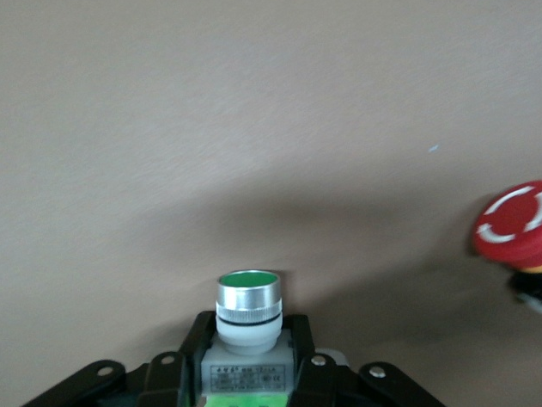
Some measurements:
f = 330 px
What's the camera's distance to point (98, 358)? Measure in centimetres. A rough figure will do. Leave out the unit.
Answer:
16
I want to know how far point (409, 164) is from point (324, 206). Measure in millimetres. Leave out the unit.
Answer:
43
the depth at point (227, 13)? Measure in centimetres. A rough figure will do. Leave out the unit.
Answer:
15
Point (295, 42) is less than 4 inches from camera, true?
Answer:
Nope.
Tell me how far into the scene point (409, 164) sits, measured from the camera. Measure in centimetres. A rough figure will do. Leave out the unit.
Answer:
15
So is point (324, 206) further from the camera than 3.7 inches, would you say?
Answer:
Yep.
